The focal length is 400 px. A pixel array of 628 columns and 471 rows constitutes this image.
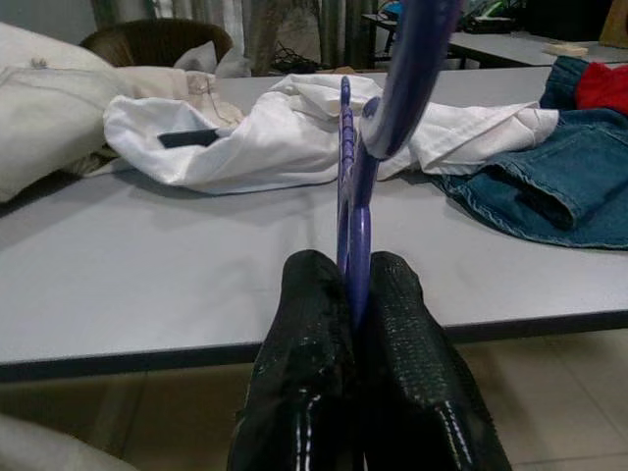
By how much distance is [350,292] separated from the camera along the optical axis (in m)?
0.077

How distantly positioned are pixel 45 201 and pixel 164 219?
0.404ft

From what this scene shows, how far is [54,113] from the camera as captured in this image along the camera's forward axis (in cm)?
34.9

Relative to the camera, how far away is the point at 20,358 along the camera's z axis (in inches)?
8.34

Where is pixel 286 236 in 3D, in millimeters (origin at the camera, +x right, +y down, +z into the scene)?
(-23, 3, 313)

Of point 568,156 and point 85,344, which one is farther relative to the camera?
point 568,156

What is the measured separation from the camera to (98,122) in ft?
1.212

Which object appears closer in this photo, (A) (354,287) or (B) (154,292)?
(A) (354,287)

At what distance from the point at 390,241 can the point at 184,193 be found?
7.94 inches

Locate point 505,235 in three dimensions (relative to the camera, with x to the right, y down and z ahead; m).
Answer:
(0.152, 0.001, 0.314)

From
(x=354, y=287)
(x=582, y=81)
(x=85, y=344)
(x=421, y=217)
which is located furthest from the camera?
(x=582, y=81)

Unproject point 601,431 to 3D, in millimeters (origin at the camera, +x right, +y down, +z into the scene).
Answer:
(645, 445, 891)

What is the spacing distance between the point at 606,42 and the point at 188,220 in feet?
4.196

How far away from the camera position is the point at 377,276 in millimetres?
80

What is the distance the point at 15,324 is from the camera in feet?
0.771

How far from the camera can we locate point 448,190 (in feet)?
1.209

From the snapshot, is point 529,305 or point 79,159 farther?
point 79,159

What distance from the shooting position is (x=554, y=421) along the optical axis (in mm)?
909

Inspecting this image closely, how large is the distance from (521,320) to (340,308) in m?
0.205

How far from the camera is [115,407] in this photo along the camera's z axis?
3.204 feet

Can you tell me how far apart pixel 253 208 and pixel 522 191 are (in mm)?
227

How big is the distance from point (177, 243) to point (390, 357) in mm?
272

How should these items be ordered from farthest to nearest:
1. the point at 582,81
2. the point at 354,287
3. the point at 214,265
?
the point at 582,81 → the point at 214,265 → the point at 354,287
